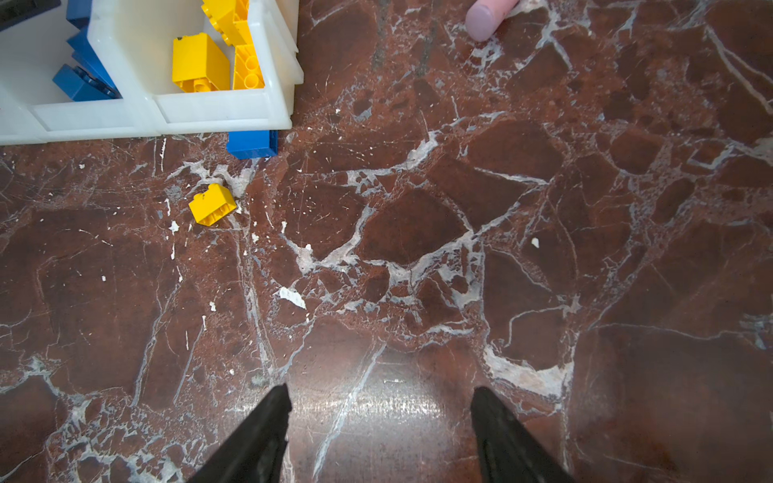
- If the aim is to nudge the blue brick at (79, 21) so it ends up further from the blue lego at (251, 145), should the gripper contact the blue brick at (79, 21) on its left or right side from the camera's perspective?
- Right
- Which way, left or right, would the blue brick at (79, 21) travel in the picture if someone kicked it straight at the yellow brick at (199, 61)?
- Right
